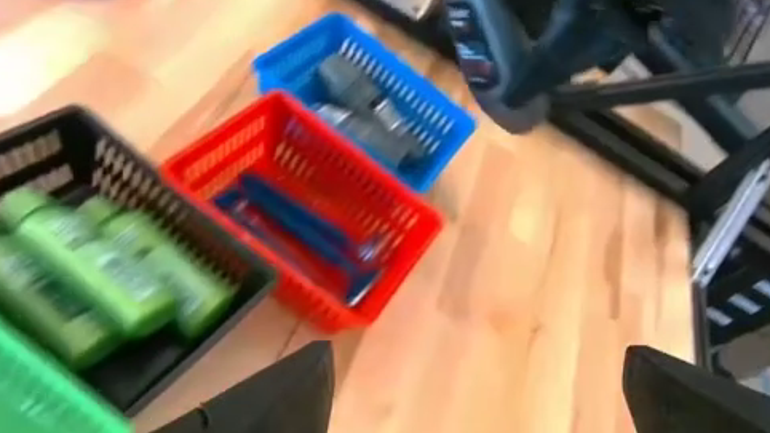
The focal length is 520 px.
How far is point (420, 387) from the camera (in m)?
0.39
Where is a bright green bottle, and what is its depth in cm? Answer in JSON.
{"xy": [127, 293], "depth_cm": 27.5}
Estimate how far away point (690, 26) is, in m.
0.25
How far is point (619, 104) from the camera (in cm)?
58.5
